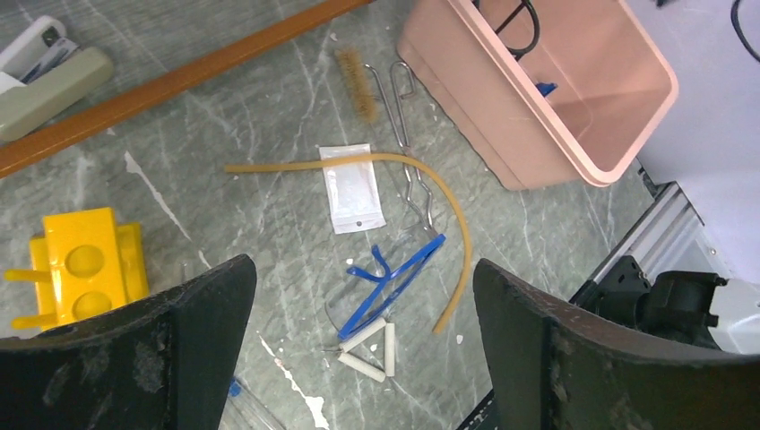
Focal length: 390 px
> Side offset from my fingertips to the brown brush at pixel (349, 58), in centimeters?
Left 3.1 cm.
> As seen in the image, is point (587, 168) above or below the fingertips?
Above.
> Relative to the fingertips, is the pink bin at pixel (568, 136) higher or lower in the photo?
Higher.
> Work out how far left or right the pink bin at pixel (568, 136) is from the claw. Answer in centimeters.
Right 18.6 cm.
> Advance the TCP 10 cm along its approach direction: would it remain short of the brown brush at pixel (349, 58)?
Yes.
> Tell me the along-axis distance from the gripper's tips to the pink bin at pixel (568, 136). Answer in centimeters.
About 21.5 cm.
